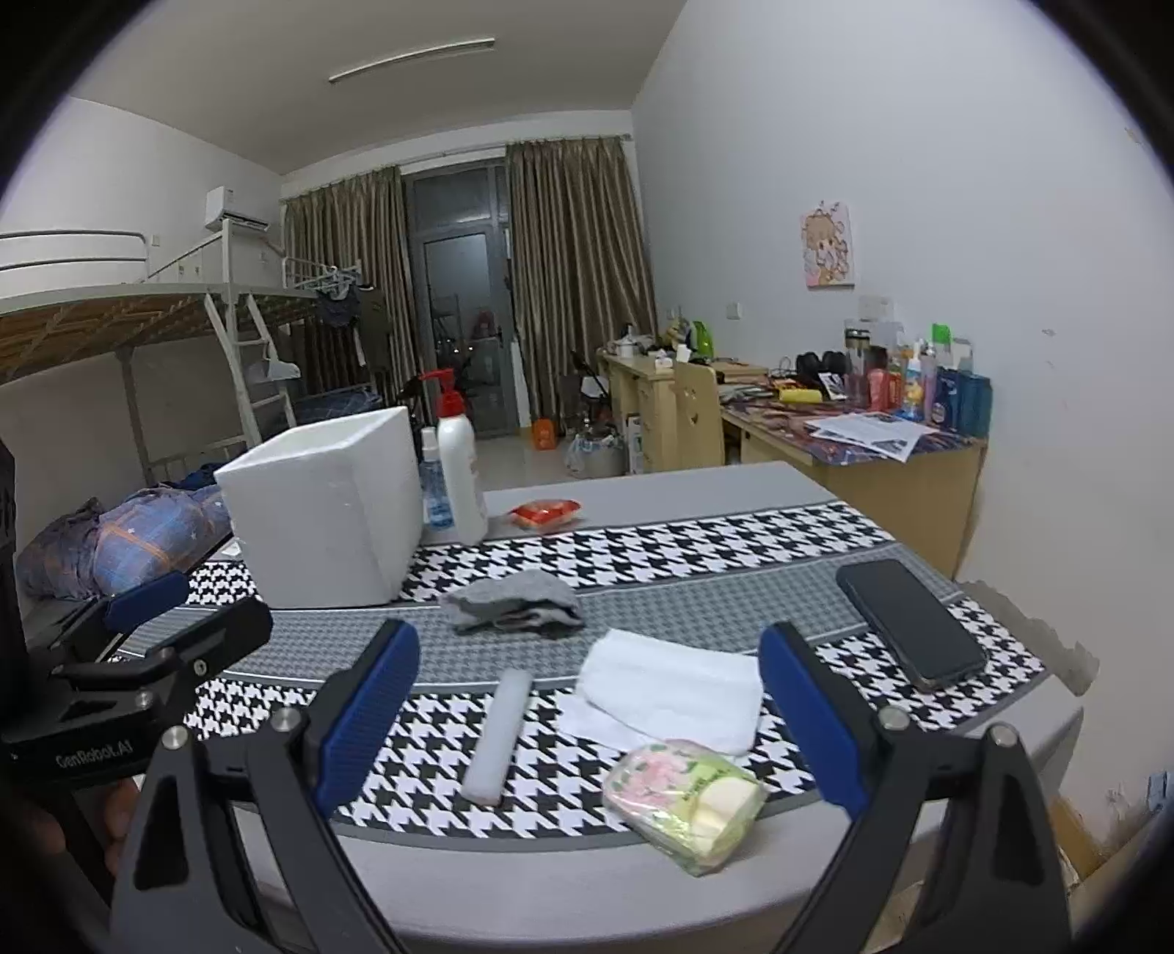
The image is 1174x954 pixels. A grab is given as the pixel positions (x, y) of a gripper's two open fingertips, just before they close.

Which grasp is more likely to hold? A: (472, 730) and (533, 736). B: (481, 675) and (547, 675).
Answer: A

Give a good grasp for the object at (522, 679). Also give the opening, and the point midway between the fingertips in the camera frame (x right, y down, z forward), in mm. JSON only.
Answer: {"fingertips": [[469, 730], [536, 736]], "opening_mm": 45, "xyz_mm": [-55, 148, 254]}

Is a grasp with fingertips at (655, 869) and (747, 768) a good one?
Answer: Yes

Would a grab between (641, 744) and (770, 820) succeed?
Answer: Yes

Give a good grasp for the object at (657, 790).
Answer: [[630, 853], [729, 754]]

